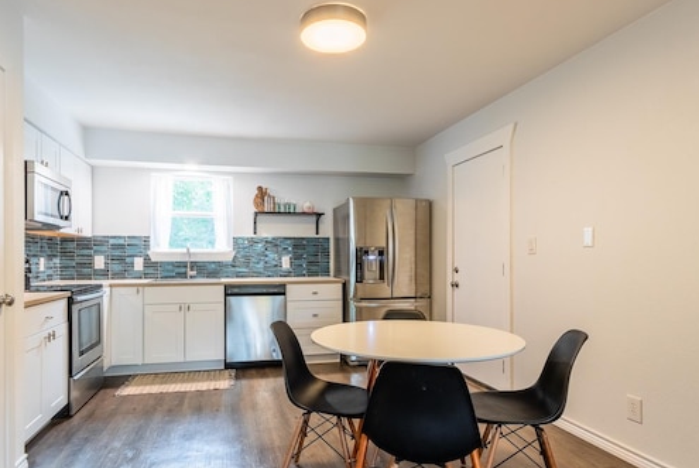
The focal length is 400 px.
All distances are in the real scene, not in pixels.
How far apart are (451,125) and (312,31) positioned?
88.8 inches

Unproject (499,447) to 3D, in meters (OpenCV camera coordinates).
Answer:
(0.88, 1.27, 2.39)

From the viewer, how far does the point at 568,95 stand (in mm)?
2724

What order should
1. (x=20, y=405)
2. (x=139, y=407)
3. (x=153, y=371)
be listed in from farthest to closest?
1. (x=153, y=371)
2. (x=139, y=407)
3. (x=20, y=405)

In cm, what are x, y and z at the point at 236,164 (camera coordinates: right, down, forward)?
(-120, -72, 422)

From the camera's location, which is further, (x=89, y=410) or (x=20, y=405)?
(x=89, y=410)

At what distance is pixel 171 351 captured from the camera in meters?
3.74

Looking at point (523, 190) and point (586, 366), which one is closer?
point (586, 366)

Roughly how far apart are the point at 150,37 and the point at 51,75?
1.01 m

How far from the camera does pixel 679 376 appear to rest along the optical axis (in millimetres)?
2056

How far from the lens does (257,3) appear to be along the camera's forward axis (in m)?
2.00

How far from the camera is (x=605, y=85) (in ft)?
8.16

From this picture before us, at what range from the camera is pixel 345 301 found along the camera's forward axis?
14.3 ft

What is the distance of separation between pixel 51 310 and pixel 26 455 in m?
0.85

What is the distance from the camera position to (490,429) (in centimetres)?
207

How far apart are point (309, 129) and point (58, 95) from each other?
2098mm

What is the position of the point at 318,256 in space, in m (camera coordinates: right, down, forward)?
(-0.39, 0.28, 4.80)

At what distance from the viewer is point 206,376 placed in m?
3.67

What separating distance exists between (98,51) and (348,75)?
61.7 inches

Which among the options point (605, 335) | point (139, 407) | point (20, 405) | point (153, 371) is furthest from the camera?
point (153, 371)

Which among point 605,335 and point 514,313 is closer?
point 605,335

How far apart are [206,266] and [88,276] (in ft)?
3.89

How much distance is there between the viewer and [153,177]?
432 cm
